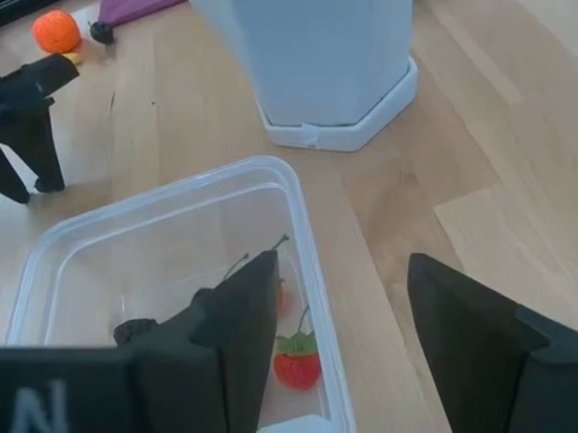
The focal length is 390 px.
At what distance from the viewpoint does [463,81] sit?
0.286 meters

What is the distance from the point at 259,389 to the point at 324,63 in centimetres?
19.0

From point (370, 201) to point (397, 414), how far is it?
5.00 inches

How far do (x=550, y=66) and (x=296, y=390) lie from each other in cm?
27.4

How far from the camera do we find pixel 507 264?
213 millimetres

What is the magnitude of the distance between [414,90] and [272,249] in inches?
6.09

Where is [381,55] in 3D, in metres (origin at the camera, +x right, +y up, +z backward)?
(0.056, 0.097, -0.236)

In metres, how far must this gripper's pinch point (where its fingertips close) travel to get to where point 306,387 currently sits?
0.124

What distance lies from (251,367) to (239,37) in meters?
0.182

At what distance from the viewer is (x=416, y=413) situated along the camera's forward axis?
0.192 meters

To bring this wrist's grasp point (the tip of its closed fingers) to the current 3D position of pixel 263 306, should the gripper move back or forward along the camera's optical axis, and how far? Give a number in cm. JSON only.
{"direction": "back", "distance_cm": 2.6}

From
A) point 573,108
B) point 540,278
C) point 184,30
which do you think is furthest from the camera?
point 184,30

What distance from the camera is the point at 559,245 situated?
20.9 centimetres

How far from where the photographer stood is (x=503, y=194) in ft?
0.766

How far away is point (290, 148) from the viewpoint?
304mm

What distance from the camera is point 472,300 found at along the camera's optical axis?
76 millimetres

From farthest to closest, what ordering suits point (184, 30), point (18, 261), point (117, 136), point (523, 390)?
1. point (184, 30)
2. point (117, 136)
3. point (18, 261)
4. point (523, 390)

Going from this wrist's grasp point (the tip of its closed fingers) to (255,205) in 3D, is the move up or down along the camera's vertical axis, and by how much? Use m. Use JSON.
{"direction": "up", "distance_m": 0.025}

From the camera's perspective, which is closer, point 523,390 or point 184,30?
point 523,390

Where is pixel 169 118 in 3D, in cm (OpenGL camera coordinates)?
(-10.9, 9.0, -36.8)

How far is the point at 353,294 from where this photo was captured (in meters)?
0.232

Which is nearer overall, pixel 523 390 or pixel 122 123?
pixel 523 390

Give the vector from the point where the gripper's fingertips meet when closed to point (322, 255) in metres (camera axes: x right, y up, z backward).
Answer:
(0.006, -0.006, -0.143)

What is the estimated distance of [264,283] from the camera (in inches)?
3.40

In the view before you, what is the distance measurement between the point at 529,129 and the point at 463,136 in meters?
0.041

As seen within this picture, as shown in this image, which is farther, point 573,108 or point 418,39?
point 418,39

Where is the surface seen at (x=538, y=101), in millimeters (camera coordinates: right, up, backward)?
(168, 78, -257)
